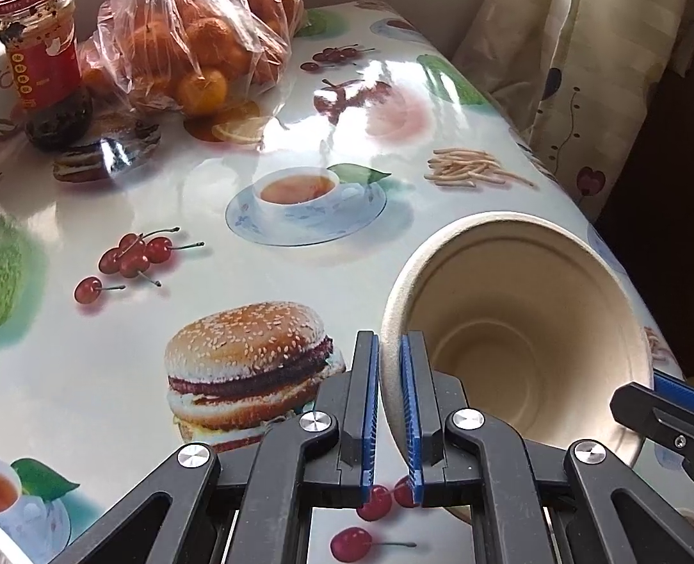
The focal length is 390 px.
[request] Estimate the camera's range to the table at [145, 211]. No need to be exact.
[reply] Approx. 23 centimeters.
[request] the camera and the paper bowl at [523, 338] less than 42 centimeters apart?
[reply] Yes.
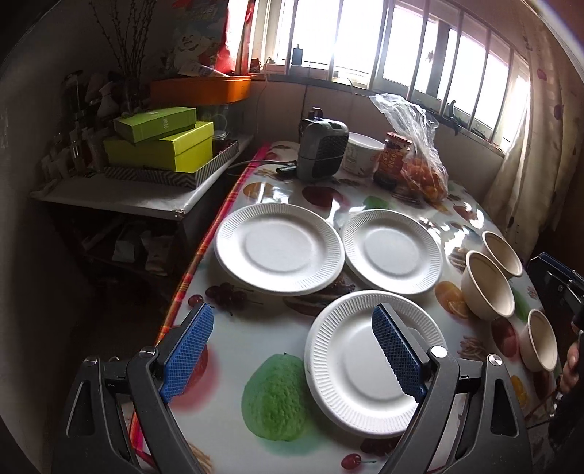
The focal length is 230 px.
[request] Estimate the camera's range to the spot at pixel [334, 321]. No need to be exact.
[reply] Approx. 23 centimeters.
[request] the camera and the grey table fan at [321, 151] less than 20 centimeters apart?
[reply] No.
